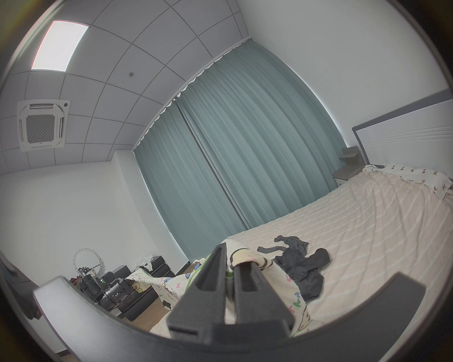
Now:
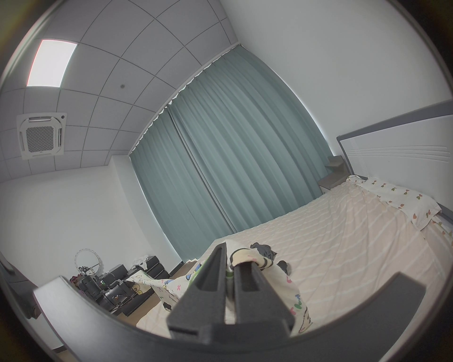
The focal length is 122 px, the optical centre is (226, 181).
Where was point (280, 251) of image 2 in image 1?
[311, 241]
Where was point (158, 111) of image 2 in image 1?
[166, 104]
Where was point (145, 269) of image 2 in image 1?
[150, 270]
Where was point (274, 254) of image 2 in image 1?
[307, 244]
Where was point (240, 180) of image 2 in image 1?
[255, 173]
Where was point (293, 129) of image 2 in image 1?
[308, 120]
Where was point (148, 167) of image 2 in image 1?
[153, 162]
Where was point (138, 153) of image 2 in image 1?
[143, 147]
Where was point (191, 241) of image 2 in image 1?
[200, 239]
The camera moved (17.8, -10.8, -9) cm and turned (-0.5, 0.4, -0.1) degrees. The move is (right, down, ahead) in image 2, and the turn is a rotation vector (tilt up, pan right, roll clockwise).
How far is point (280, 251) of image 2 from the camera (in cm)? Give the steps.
In image 1: (311, 241)
Lens distortion: too large to triangulate
Estimated depth: about 76.0 cm
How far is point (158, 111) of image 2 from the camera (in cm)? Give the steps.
In image 1: (166, 104)
Lens distortion: too large to triangulate
Estimated depth: about 196.9 cm
